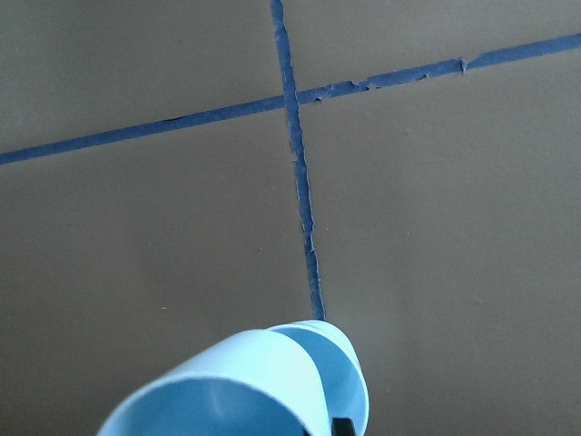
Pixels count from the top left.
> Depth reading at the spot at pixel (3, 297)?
It's about 35.9 cm away.
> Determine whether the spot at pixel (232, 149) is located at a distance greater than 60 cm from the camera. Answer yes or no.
No.
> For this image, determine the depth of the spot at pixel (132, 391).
33.0 cm from the camera.
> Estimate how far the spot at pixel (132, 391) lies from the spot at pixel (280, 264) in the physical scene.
Straight line: 15.5 cm.
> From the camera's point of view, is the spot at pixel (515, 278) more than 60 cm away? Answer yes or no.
No.
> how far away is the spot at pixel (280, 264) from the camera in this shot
It's 31.4 cm away.
